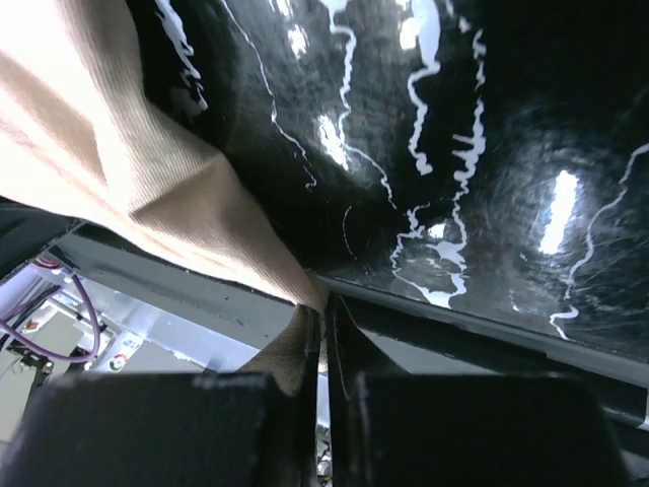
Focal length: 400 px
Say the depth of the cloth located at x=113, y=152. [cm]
around 10.1 centimeters
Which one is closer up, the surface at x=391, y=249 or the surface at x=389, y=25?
the surface at x=389, y=25
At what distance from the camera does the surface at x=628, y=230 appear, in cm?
around 7.6 centimeters
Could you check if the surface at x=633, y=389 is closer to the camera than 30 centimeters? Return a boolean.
true
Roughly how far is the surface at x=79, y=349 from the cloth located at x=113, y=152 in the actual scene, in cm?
around 149.2 centimeters
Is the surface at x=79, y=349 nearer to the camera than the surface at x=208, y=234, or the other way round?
the surface at x=208, y=234
